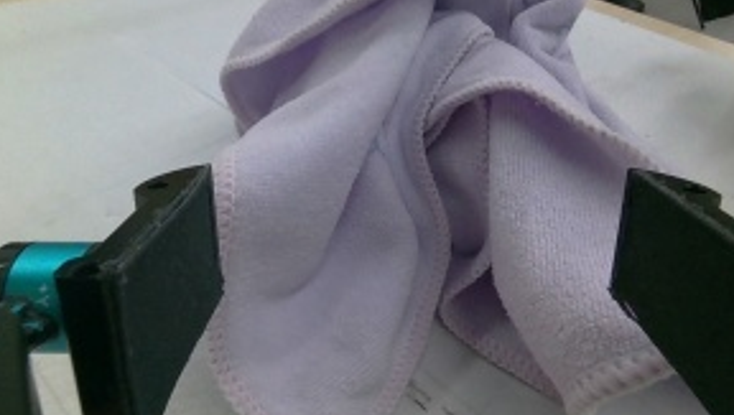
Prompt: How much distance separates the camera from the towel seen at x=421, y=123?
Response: 6.5 in

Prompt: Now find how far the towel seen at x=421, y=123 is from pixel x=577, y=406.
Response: 3.4 in

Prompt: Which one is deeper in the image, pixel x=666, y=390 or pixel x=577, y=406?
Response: Pixel x=666, y=390

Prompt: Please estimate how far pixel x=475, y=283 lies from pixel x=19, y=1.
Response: 13.1 in

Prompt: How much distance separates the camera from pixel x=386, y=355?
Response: 6.3 in

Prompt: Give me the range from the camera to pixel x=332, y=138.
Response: 5.8 in

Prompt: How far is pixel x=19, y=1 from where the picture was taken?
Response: 13.2 in

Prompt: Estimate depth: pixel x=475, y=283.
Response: 7.4 in

